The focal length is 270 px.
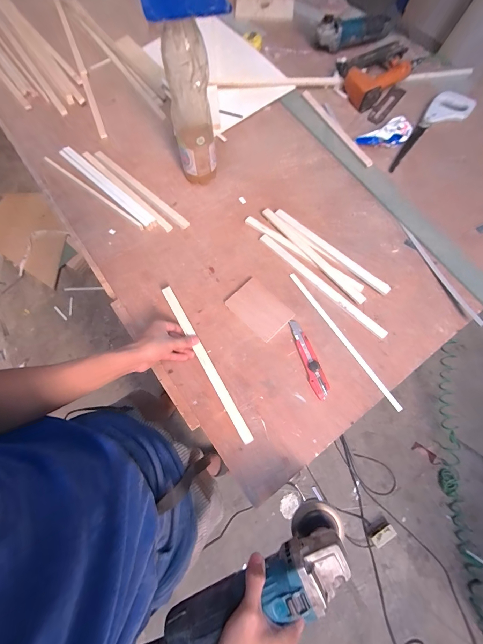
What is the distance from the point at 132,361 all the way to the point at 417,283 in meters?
0.615

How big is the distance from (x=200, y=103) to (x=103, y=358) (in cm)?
53.5

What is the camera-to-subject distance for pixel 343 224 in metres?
0.671

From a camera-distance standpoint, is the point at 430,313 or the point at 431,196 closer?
the point at 430,313

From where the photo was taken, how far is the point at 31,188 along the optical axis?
1904mm

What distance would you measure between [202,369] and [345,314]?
323mm

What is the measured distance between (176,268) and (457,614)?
5.306ft

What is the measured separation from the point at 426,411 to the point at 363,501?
492mm

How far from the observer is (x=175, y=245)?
66.9 cm

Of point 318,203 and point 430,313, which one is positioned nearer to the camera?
point 430,313

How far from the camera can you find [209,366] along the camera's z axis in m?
0.552

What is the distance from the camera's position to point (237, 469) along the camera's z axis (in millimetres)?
499

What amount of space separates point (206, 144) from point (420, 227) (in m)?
0.543

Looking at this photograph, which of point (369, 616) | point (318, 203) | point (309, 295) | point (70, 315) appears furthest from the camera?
point (70, 315)

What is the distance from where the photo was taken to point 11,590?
189 mm

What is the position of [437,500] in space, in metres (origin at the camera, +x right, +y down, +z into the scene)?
(0.816, 0.745, 1.140)

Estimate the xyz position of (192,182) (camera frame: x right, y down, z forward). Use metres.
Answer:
(-0.129, -0.369, 0.723)

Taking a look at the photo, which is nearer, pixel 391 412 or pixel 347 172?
pixel 347 172

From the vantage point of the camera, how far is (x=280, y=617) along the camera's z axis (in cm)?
31.1

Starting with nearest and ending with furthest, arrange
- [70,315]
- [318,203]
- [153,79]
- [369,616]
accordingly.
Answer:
[318,203] < [153,79] < [369,616] < [70,315]

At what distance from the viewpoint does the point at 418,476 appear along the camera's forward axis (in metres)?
1.189

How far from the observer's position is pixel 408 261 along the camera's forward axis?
2.075 feet

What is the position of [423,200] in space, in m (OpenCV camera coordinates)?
(0.463, -0.308, 0.694)
